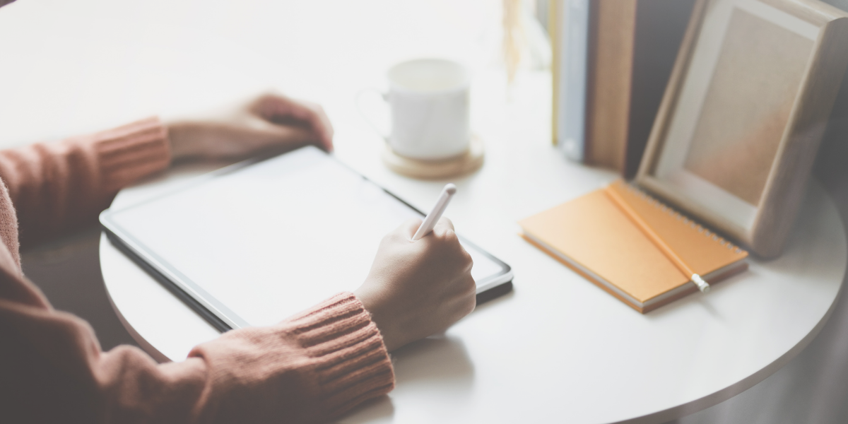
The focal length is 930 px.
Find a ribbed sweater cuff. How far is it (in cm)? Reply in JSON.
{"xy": [345, 352], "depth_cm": 64.2}
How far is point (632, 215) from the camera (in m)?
0.782
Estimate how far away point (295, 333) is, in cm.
64.3
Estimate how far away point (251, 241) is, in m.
0.757
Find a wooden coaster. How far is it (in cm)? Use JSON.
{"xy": [436, 165], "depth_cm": 87.8}
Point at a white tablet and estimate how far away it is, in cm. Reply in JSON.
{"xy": [270, 238], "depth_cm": 75.9}
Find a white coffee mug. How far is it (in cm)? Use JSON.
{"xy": [428, 109], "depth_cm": 85.3}
